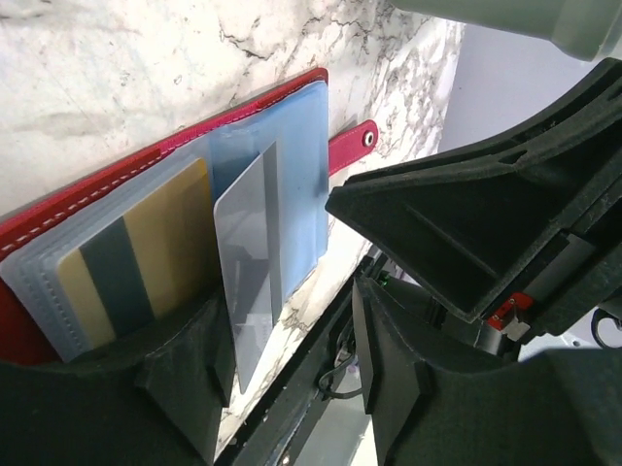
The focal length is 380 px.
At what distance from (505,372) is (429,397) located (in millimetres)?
24

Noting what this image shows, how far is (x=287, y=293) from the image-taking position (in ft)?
0.597

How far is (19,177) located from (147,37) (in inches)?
1.74

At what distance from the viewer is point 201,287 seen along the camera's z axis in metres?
0.126

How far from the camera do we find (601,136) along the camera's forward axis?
0.117m

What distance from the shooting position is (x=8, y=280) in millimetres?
73

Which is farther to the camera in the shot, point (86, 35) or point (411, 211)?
point (411, 211)

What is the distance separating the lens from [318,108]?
0.159 meters

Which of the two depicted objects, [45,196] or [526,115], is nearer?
[45,196]

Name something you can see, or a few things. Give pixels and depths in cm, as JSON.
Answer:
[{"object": "tan card", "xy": [127, 263], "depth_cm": 9.4}, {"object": "pale blue card", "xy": [251, 238], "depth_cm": 13.1}]

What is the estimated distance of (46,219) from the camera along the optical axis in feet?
0.265

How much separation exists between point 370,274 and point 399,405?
0.311 metres

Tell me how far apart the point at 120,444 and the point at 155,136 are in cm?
7.4

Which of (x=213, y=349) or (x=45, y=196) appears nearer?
(x=45, y=196)

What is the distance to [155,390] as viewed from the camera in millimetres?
72

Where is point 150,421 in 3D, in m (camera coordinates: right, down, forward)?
(-0.030, 0.034, 0.070)

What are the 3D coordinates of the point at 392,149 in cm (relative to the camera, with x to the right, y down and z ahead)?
(6.9, -7.7, 33.5)

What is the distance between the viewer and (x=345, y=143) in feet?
0.704
